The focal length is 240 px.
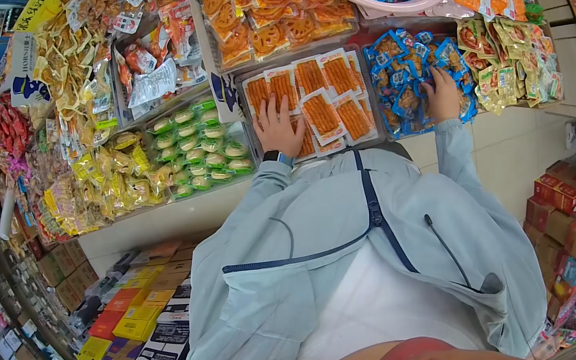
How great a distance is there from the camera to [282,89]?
1.728ft

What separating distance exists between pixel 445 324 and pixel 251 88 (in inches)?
22.43

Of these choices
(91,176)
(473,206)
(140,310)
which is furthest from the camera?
(140,310)

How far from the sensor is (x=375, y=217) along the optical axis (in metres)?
0.227

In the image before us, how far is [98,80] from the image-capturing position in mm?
473

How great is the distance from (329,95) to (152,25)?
0.530 m

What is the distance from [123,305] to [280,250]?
126.6 centimetres

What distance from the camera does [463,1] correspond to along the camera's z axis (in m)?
0.321

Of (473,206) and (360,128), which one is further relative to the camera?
(360,128)

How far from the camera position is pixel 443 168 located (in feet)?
1.323

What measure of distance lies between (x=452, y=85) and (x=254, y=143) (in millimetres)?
480

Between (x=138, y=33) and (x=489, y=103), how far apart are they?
0.981 metres

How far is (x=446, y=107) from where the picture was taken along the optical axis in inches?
16.51

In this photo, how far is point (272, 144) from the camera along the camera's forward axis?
533 mm

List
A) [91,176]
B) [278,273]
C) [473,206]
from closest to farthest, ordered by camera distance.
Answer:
1. [278,273]
2. [473,206]
3. [91,176]

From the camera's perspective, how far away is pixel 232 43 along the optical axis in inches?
16.16

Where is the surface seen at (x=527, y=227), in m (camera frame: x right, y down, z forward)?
(2.078, 0.420, 1.283)

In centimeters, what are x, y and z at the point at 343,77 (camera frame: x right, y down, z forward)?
(12.5, -23.8, 51.3)

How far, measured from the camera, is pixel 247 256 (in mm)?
270

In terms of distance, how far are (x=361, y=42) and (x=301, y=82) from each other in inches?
7.15

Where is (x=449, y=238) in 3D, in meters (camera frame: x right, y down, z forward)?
(0.155, 0.056, 0.190)
